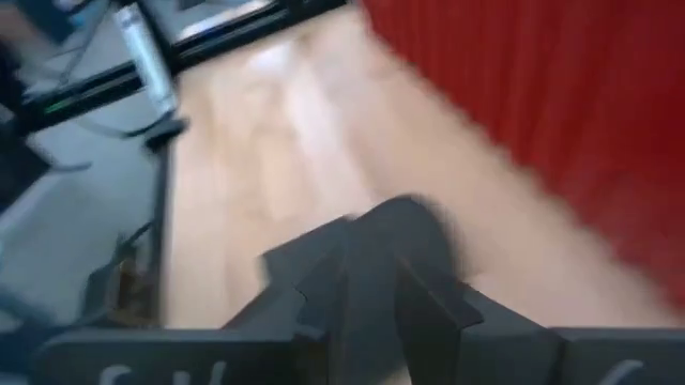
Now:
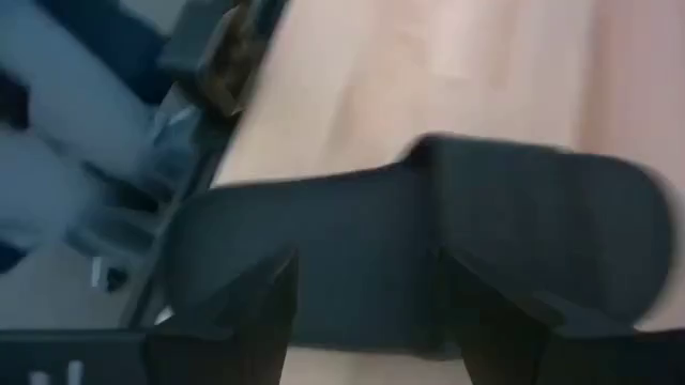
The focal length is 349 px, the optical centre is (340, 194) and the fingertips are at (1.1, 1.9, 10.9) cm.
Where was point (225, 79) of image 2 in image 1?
[131, 310]
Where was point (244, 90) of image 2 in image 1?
[152, 309]
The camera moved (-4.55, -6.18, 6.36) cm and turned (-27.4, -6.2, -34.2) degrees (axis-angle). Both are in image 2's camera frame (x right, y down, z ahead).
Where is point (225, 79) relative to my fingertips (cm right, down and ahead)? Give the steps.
Same point in image 1: (131, 310)
Lens distortion: small
With the camera's turn undone = (131, 310) rotated by (27.4, 6.2, 34.2) degrees = (192, 23)
Shift in y = 23 − 79 = -56 px
Pixels from centre = 23 − 194 = -171 px
Depth = (focal length × move down − pixels from centre × move ahead) / shift = (349 × (-6.18) − (-171) × 6.36) / (-56) = (-2156.82 − (-1087.56)) / (-56) = -1069.26 / (-56) = 19.1 cm
Right of the camera = (x − centre x) × depth / focal length = (225 − 340) × 19.1 / 349 = -6.3 cm
Down from the camera = (y − centre y) × depth / focal length = (79 − 194) × 19.1 / 349 = -6.3 cm
From the fingertips = (right, down, depth) − fingertips = (-6.3, -6.3, 19.1) − (1.1, 1.9, 10.9) = (-7.4, -8.2, 8.2) cm
Between the fingers? no
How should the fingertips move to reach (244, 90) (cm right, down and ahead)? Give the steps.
Same point in image 1: (152, 309)
Lens distortion: small
With the camera's turn undone = (152, 309) rotated by (27.4, 6.2, 34.2) degrees = (210, 34)
Shift in y = 34 − 90 = -56 px
Pixels from centre = 34 − 194 = -160 px
Depth = (focal length × move down − pixels from centre × move ahead) / shift = (349 × (-6.18) − (-160) × 6.36) / (-56) = (-2156.82 − (-1017.6)) / (-56) = -1139.22 / (-56) = 20.3 cm
Right of the camera = (x − centre x) × depth / focal length = (244 − 340) × 20.3 / 349 = -5.6 cm
Down from the camera = (y − centre y) × depth / focal length = (90 − 194) × 20.3 / 349 = -6.0 cm
From the fingertips = (right, down, depth) − fingertips = (-5.6, -6.0, 20.3) − (1.1, 1.9, 10.9) = (-6.7, -7.9, 9.4) cm
Between the fingers? no
